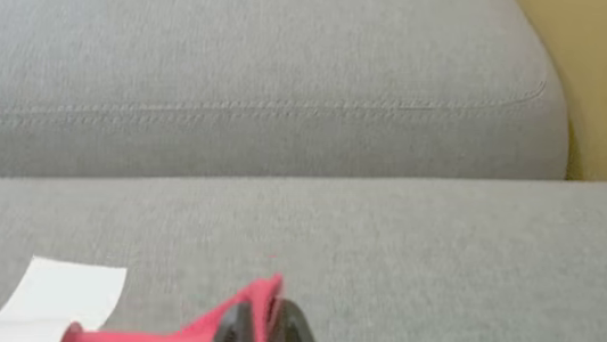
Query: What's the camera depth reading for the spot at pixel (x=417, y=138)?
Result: 41.7 centimetres
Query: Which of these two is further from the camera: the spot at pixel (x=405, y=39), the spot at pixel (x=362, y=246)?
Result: the spot at pixel (x=405, y=39)
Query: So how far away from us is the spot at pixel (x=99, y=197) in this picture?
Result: 28.1 centimetres
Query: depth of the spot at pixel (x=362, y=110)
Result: 41.4 centimetres
